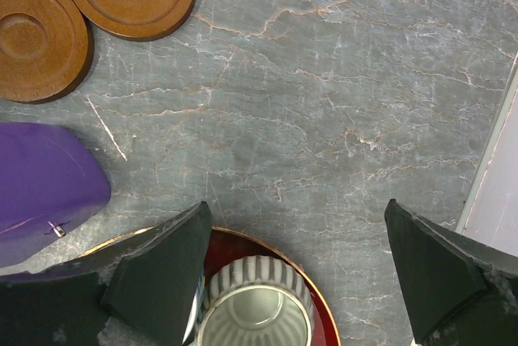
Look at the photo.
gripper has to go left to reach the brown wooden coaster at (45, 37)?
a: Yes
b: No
a: Yes
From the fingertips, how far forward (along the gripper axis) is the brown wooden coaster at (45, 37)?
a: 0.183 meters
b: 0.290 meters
a: 0.183 meters
